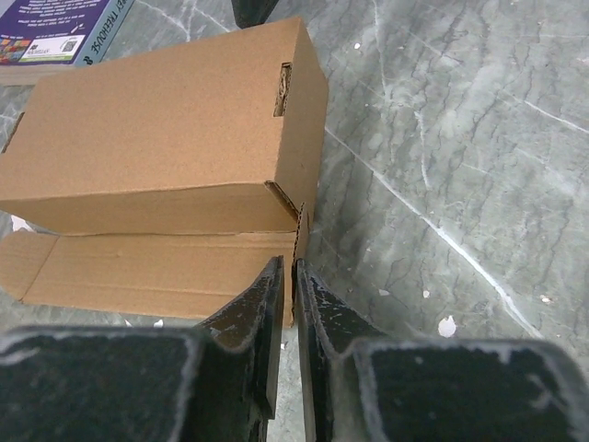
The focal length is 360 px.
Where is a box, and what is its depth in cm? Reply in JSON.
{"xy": [168, 161], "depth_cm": 15.6}
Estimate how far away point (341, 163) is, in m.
0.19
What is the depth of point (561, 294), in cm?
13.6
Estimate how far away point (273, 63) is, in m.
0.16
